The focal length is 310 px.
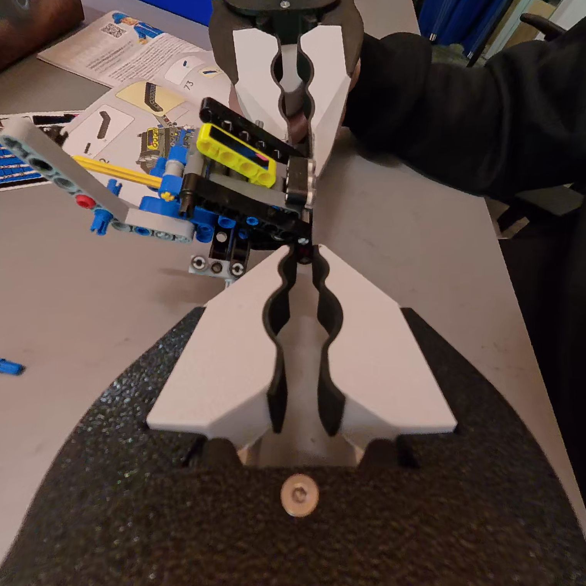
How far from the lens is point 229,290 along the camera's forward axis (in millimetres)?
106

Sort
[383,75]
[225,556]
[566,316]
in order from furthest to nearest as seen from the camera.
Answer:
[383,75] > [566,316] > [225,556]

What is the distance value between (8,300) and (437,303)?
0.867 feet

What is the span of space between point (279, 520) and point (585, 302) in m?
0.29

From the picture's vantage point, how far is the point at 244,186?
12.3 cm

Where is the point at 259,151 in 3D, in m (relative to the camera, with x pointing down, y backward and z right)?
(-0.059, -0.127, -0.013)

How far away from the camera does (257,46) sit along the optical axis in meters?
0.17

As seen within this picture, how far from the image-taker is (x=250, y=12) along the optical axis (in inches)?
7.08

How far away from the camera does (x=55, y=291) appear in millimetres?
170

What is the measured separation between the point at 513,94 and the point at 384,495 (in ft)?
1.28

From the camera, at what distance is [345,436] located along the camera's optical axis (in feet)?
0.24

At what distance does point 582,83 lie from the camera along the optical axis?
25.9 centimetres

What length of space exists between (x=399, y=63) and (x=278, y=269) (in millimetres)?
273

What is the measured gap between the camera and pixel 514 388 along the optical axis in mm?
209

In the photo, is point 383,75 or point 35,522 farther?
point 383,75

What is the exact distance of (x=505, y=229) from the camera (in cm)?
54.8

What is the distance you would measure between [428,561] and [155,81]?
37.3 centimetres

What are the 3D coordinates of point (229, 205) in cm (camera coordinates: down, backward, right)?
(-3.3, -11.6, -2.4)

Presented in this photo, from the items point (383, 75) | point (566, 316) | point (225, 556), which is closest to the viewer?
point (225, 556)

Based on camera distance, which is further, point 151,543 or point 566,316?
point 566,316

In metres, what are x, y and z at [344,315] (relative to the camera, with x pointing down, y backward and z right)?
(0.006, -0.093, 0.016)

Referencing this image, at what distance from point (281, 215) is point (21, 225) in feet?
0.54
